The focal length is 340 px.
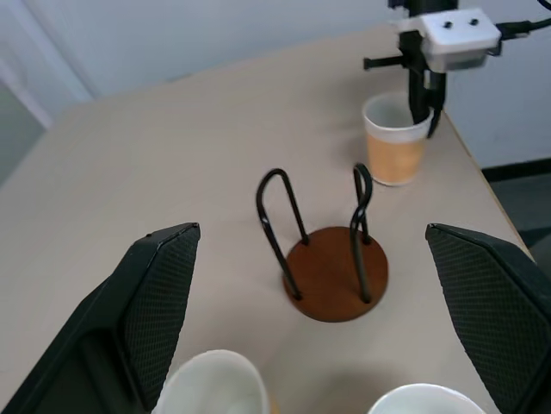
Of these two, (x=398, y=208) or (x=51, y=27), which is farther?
(x=51, y=27)

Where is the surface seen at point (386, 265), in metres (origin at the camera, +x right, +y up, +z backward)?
(0.106, -0.054, -0.321)

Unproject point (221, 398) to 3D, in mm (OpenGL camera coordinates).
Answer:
(-42, -149, -263)

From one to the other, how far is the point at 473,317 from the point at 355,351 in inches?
8.83

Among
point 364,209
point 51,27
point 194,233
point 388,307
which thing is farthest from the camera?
point 51,27

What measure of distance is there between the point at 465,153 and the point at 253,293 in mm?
290

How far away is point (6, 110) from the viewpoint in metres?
0.830

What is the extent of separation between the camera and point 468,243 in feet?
0.266

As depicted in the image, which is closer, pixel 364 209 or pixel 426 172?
pixel 364 209

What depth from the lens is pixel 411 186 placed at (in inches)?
14.92

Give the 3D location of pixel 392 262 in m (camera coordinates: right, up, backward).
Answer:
(0.112, -0.052, -0.325)

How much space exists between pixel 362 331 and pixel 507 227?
173 mm

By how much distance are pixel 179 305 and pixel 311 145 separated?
0.404 m

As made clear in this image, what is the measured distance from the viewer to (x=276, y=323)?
31.7 centimetres

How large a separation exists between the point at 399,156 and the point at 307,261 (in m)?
0.148

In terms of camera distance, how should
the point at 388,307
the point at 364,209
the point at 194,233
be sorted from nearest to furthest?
the point at 194,233, the point at 364,209, the point at 388,307

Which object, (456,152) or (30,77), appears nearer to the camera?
(456,152)

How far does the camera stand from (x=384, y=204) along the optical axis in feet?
1.218

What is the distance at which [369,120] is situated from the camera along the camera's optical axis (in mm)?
347

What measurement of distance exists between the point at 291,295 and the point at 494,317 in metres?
0.265

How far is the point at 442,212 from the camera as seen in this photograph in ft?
1.141

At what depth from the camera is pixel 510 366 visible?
0.067 metres

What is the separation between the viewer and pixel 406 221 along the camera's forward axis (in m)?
0.351
